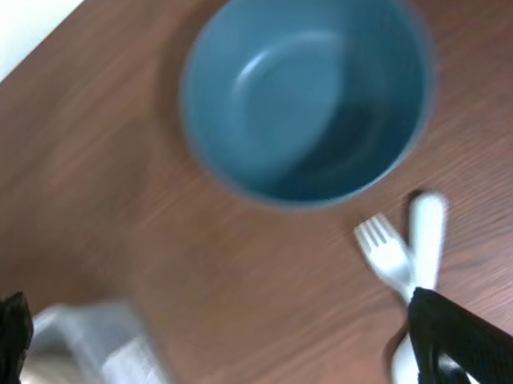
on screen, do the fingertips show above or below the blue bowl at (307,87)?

below

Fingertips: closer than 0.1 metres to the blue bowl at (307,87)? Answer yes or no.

no

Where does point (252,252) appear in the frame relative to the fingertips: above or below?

above

